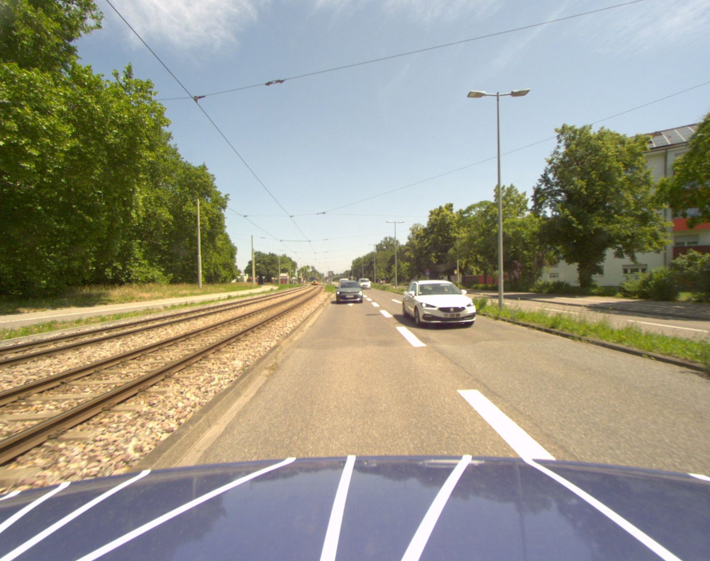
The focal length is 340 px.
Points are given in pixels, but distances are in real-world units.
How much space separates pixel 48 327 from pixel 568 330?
1447cm

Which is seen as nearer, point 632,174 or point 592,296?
point 592,296

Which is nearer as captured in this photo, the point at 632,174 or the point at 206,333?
the point at 206,333

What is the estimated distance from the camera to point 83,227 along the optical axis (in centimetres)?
1773

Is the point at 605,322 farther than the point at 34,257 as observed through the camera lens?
No

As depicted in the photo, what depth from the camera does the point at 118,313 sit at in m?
15.3

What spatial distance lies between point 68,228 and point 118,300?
6.41 meters

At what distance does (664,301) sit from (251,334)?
18757mm

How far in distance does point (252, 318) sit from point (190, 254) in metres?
32.4

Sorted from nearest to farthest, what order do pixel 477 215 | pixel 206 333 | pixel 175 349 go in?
1. pixel 175 349
2. pixel 206 333
3. pixel 477 215

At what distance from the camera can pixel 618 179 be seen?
2497 centimetres

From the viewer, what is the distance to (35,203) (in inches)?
647

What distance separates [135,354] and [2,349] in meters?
3.61

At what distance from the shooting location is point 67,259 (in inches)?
809

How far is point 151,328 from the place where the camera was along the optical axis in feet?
38.8

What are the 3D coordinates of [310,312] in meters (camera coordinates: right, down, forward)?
(-2.22, 1.59, 16.85)

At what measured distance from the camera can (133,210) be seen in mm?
22481

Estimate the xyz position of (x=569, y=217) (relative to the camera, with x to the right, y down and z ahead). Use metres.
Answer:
(15.13, -4.43, 24.44)

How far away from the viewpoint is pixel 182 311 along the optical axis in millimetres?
17054

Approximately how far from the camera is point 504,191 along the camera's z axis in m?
39.8

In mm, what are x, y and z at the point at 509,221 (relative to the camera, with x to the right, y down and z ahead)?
(16221, -6216, 36419)

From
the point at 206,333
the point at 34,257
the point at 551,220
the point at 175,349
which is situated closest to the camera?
the point at 175,349

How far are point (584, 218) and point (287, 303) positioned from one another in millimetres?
21788
